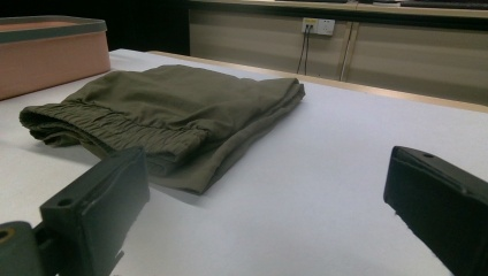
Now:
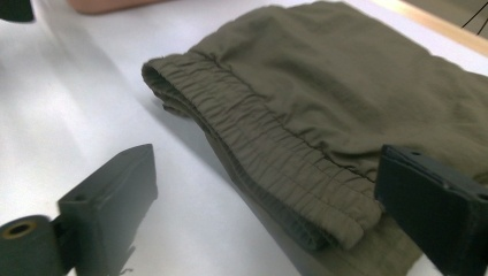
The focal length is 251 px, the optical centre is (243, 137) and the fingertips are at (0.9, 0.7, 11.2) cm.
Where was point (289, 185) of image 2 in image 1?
[142, 145]
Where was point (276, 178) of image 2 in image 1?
[134, 145]
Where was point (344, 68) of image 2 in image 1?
[177, 90]
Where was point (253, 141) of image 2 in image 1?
[116, 134]
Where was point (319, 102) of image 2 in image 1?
[161, 108]
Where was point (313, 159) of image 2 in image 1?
[158, 132]
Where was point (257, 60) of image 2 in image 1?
[115, 99]
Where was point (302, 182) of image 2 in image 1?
[150, 141]
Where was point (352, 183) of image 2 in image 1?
[182, 133]
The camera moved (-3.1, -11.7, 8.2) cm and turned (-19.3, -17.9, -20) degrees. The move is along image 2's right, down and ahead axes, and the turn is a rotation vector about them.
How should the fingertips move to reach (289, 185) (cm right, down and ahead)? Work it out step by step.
Match in image 1: (142, 145)
Lens distortion: small
Corrected for the turn = (142, 145) rotated by (19.3, 17.9, 20) degrees = (239, 39)
Disparity in y = 39 - 185 = -146 px
Pixels from centre = 39 - 137 = -98 px
Depth = (focal length * move down - pixels from centre * move ahead) / disparity = (251 * (-11.7) - (-98) * 8.2) / (-146) = (-2936.7 - (-803.6)) / (-146) = -2133.1 / (-146) = 14.6 cm
Right of the camera = (x - centre x) * depth / focal length = (289 - 243) * 14.6 / 251 = 2.7 cm
Down from the camera = (y - centre y) * depth / focal length = (185 - 137) * 14.6 / 251 = 2.8 cm
From the fingertips = (right, down, depth) - fingertips = (2.7, 2.8, 14.6) - (0.9, 0.7, 11.2) = (1.8, 2.1, 3.4) cm
Is that point where the fingertips would close? no
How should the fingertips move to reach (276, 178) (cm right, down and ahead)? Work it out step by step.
Match in image 1: (134, 145)
Lens distortion: small
Corrected for the turn = (134, 145) rotated by (19.3, 17.9, 20) degrees = (232, 37)
Disparity in y = 37 - 178 = -141 px
Pixels from centre = 37 - 137 = -100 px
Depth = (focal length * move down - pixels from centre * move ahead) / disparity = (251 * (-11.7) - (-100) * 8.2) / (-141) = (-2936.7 - (-820)) / (-141) = -2116.7 / (-141) = 15.0 cm
Right of the camera = (x - centre x) * depth / focal length = (276 - 243) * 15.0 / 251 = 2.0 cm
Down from the camera = (y - centre y) * depth / focal length = (178 - 137) * 15.0 / 251 = 2.5 cm
From the fingertips = (right, down, depth) - fingertips = (2.0, 2.5, 15.0) - (0.9, 0.7, 11.2) = (1.1, 1.8, 3.8) cm
Is that point where the fingertips would close? no
